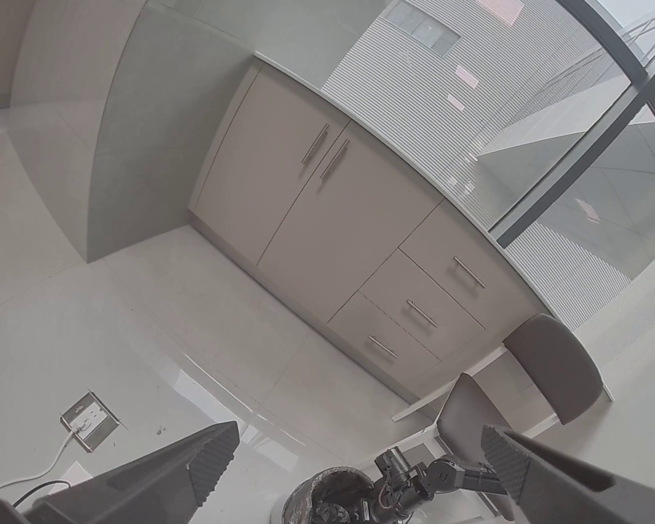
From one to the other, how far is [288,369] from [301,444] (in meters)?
0.280

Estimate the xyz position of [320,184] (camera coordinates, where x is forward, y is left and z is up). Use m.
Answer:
(0.874, 0.024, 0.259)

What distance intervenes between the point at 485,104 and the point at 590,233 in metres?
0.831

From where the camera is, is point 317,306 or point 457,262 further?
point 317,306

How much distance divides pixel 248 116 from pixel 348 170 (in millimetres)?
414

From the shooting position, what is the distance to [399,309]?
0.929 meters

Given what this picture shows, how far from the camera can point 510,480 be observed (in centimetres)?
5.5

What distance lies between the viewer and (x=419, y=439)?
0.562 metres

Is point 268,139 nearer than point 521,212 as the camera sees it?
Yes

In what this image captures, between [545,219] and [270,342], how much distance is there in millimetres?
1392

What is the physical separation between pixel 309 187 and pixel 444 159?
710 millimetres

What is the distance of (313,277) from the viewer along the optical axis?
1.009 m

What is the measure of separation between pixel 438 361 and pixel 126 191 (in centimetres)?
128.3

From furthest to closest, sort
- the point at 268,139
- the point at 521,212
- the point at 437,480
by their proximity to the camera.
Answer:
the point at 521,212
the point at 268,139
the point at 437,480

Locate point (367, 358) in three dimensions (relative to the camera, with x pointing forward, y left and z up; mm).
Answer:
(1121, -177, -435)

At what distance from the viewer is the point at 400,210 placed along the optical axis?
813mm

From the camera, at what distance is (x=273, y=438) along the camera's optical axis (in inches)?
27.38

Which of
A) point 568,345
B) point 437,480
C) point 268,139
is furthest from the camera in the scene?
point 268,139

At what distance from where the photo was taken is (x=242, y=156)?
93.3cm

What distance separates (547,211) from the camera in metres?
1.020

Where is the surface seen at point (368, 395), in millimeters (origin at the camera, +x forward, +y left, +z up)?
(1044, -171, -580)

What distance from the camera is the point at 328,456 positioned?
732 millimetres

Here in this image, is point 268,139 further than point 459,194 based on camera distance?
No
